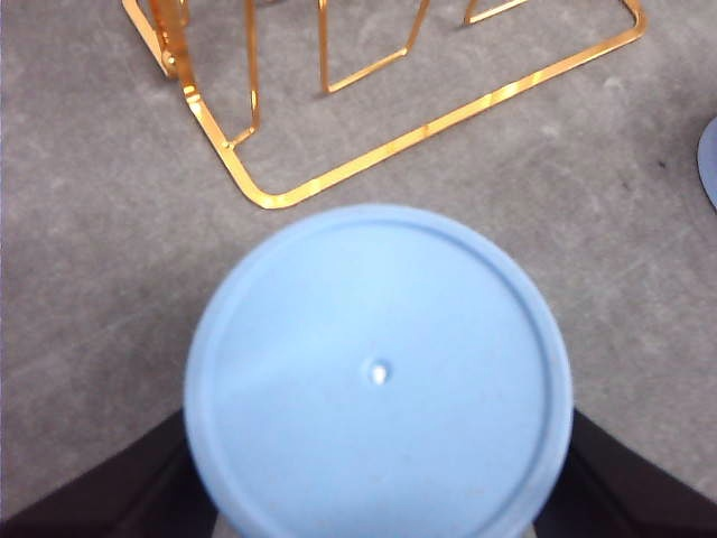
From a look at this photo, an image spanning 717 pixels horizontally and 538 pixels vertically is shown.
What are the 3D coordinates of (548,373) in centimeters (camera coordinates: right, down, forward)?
(2.8, 1.7, 8.0)

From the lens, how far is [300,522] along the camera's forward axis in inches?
2.72

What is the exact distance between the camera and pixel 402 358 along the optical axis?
79 millimetres

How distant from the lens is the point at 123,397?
17.3 centimetres

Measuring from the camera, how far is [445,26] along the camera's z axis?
0.25 m

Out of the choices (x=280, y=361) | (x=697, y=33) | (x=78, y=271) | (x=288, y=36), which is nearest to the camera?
(x=280, y=361)

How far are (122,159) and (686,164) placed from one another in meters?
0.25

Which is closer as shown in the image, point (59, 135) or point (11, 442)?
point (11, 442)

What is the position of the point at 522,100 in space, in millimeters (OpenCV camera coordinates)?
(71, -80, 242)

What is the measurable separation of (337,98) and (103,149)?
0.10 metres

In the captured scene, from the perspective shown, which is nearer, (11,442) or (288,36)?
(11,442)

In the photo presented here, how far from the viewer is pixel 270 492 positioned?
0.230 ft

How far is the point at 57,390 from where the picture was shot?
0.561 ft

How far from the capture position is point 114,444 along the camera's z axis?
16.8 centimetres

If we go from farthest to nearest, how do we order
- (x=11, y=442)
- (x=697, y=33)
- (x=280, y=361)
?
1. (x=697, y=33)
2. (x=11, y=442)
3. (x=280, y=361)

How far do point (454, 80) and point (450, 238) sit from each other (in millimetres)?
175

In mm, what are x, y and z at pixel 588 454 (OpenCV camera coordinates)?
(34, 29, 80)

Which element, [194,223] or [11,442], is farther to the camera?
[194,223]

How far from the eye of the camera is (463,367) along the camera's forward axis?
3.14 inches

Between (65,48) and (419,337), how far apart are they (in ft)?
0.72

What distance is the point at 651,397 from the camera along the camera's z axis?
200 millimetres

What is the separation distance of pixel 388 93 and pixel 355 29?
1.49 inches

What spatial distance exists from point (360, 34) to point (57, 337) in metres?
0.18
